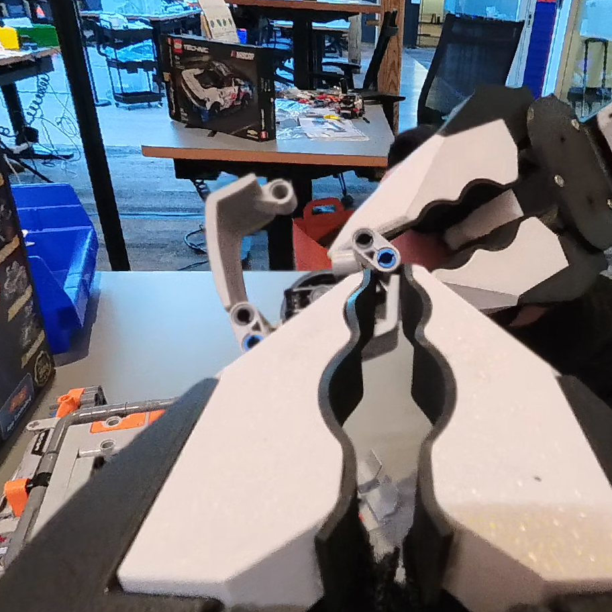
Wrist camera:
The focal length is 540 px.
### How far into the scene is the point at x=262, y=142, counting from the camera?
172.1 centimeters

### What depth would a depth sensor at the camera report for the point at x=196, y=315?
60.5 centimeters

### Which is at a greater distance from the camera, the point at x=220, y=217 or the point at x=34, y=521?
The point at x=34, y=521

